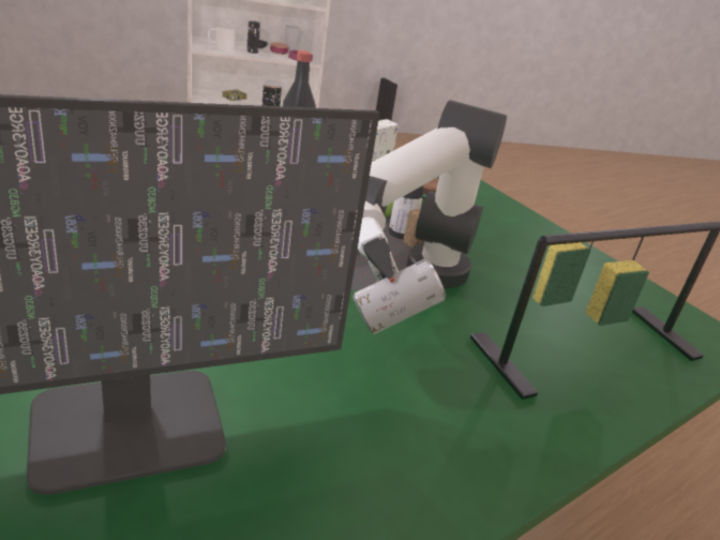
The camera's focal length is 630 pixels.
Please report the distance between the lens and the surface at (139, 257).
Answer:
27.7 in
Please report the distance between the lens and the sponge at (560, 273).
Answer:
38.3 in
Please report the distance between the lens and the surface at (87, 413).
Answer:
32.7 in
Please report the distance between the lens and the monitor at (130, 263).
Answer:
27.6 in
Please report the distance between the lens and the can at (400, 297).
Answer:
34.9 in
